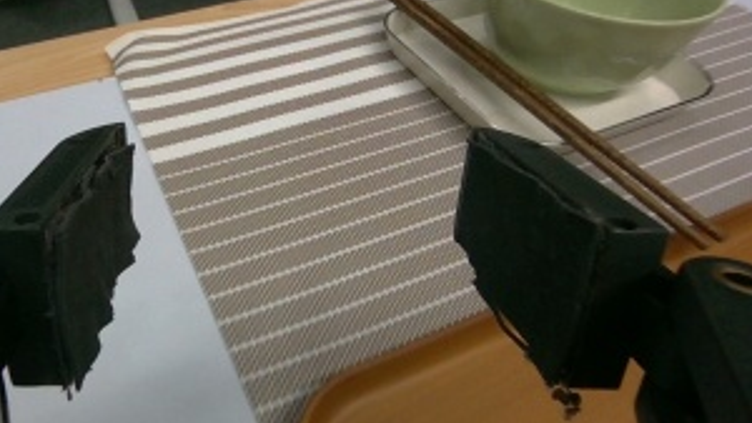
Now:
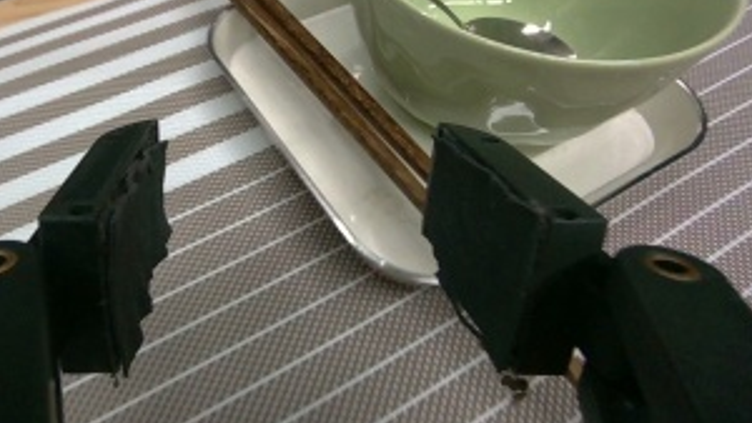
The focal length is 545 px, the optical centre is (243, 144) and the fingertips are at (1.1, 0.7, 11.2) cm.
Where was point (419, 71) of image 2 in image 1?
[535, 39]
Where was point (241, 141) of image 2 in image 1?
[404, 86]
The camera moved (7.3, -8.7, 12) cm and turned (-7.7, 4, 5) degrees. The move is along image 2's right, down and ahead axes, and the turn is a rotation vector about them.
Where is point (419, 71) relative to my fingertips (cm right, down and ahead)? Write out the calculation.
Same point in image 1: (535, 39)
Lens distortion: small
Corrected for the turn = (535, 39) rotated by (7.7, -4, -5) degrees = (484, -58)
Shift in y = -58 − 71 = -129 px
Pixels from centre = -58 − 144 = -202 px
Depth = (focal length × move down − pixels from centre × move ahead) ÷ shift = (545 × (-8.7) − (-202) × 12) ÷ (-129) = (-4741.5 − (-2424)) ÷ (-129) = -2317.5 ÷ (-129) = 18.0 cm
Right of the camera = (x − centre x) × depth ÷ focal length = (419 − 243) × 18.0 ÷ 545 = 5.8 cm
Down from the camera = (y − centre y) × depth ÷ focal length = (71 − 144) × 18.0 ÷ 545 = -2.4 cm
Offset = (right, down, depth) − fingertips = (5.8, -2.4, 18.0) − (1.1, 0.7, 11.2) = (4.7, -3.1, 6.8) cm
Between the fingers? no
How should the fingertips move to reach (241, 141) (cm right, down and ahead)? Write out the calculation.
Same point in image 1: (404, 86)
Lens distortion: small
Corrected for the turn = (404, 86) rotated by (7.7, -4, -5) degrees = (358, 0)
Shift in y = 0 − 141 = -141 px
Pixels from centre = 0 − 144 = -144 px
Depth = (focal length × move down − pixels from centre × move ahead) ÷ shift = (545 × (-8.7) − (-144) × 12) ÷ (-141) = (-4741.5 − (-1728)) ÷ (-141) = -3013.5 ÷ (-141) = 21.4 cm
Right of the camera = (x − centre x) × depth ÷ focal length = (241 − 243) × 21.4 ÷ 545 = -0.1 cm
Down from the camera = (y − centre y) × depth ÷ focal length = (141 − 144) × 21.4 ÷ 545 = -0.1 cm
Offset = (right, down, depth) − fingertips = (-0.1, -0.1, 21.4) − (1.1, 0.7, 11.2) = (-1.2, -0.8, 10.2) cm
Between the fingers? no
